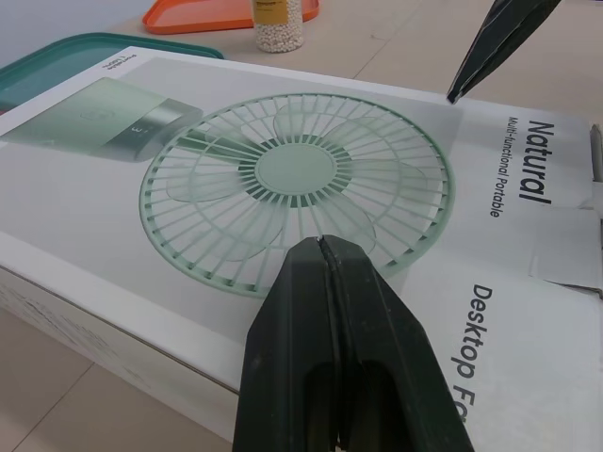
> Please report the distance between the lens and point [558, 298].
0.092m
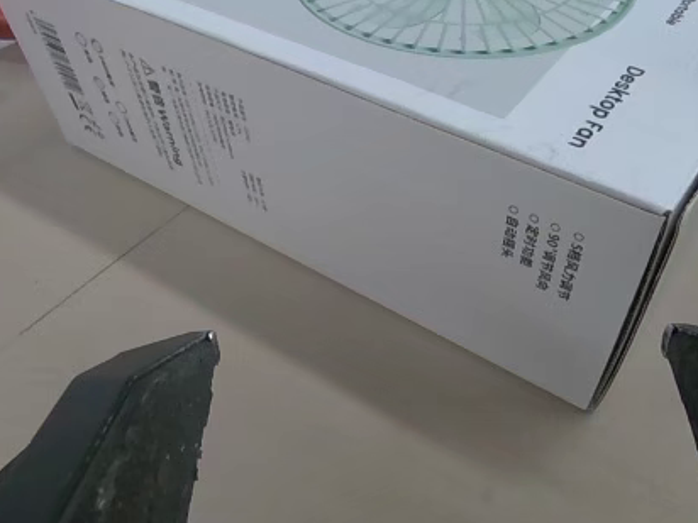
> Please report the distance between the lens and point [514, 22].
0.183m
